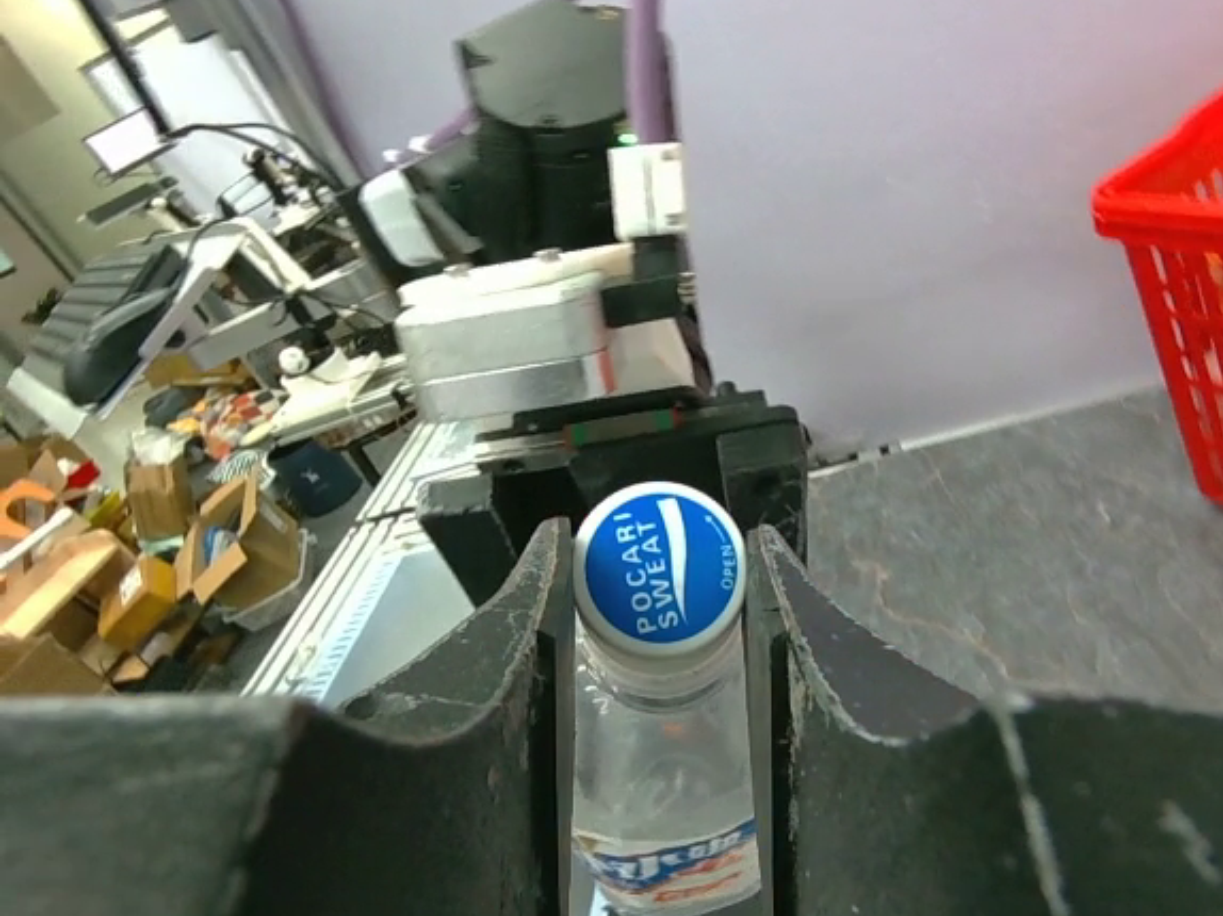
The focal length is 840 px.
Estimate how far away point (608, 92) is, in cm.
21.7
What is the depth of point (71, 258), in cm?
459.1
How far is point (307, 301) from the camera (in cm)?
78.7
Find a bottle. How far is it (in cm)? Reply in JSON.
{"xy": [665, 829], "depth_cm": 15.3}
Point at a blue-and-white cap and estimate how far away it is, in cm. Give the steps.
Pixel: (661, 546)
Edge pixels: (659, 482), (659, 657)
Span in pixels = 657 - 482 = 175 px
Real span ≈ 2.8 cm
Distance = focal length · real span / span in pixels = 840 · 2.8 / 175 = 13.4 cm
